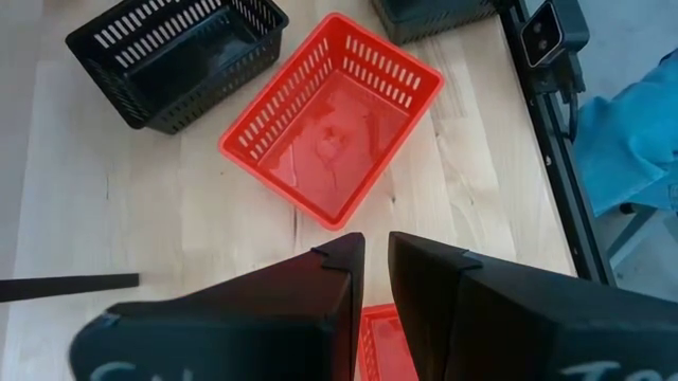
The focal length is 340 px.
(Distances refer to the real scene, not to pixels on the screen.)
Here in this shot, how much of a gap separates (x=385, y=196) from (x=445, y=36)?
0.176 metres

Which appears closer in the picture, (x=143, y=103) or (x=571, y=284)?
(x=571, y=284)

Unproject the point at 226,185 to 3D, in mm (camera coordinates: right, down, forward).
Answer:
(-97, -7, 287)

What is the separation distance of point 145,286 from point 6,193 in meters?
0.153

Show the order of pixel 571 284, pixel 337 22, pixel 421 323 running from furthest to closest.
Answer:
pixel 337 22 → pixel 421 323 → pixel 571 284

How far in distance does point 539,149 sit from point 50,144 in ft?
1.425

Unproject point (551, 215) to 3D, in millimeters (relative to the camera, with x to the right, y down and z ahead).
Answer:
(172, 18, 279)

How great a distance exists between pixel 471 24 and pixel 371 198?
20.8cm

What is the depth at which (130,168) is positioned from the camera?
0.293 meters

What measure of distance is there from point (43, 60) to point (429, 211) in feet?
1.262

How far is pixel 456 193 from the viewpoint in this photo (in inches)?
11.10

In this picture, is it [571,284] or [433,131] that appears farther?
[433,131]

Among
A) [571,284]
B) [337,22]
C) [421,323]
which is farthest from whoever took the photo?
[337,22]

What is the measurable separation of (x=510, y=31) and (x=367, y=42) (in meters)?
0.180

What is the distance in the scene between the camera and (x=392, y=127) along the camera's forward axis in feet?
0.990

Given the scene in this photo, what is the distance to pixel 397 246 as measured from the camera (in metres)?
0.091

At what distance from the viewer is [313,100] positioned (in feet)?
1.014

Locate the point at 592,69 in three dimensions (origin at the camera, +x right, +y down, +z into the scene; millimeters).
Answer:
(866, -431, 1172)

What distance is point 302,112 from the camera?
12.03 inches

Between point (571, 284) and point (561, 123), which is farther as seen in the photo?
point (561, 123)

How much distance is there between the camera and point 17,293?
0.570 ft

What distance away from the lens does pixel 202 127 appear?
0.303 m

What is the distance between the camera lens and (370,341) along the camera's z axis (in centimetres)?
24.6
